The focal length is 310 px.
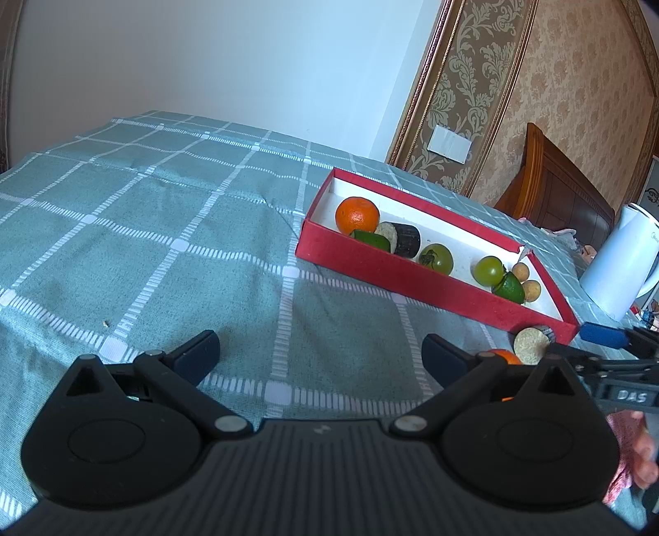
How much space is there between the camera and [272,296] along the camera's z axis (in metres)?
0.199

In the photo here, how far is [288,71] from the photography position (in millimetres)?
716

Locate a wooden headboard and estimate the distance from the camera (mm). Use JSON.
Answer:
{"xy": [555, 194], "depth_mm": 1108}

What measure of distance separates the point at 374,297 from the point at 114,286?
7.21 inches

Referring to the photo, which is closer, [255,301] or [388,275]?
[255,301]

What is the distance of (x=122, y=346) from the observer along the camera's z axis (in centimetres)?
12.7

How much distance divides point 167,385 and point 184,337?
80 mm

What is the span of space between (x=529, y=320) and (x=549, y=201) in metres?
1.262

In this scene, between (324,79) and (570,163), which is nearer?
(324,79)

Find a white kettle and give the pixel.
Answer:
(620,268)

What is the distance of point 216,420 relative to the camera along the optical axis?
6.1 cm

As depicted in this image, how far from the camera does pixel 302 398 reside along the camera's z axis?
141 mm

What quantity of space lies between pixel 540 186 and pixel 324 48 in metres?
1.009

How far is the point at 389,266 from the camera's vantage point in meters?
0.231

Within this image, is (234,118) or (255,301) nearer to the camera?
(255,301)

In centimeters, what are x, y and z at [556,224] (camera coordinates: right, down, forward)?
(117.8, -18.6, 120.4)

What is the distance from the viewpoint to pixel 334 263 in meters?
0.240

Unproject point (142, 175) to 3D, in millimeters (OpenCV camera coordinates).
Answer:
(-190, -91, 278)

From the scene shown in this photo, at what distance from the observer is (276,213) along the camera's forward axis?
29.6 centimetres
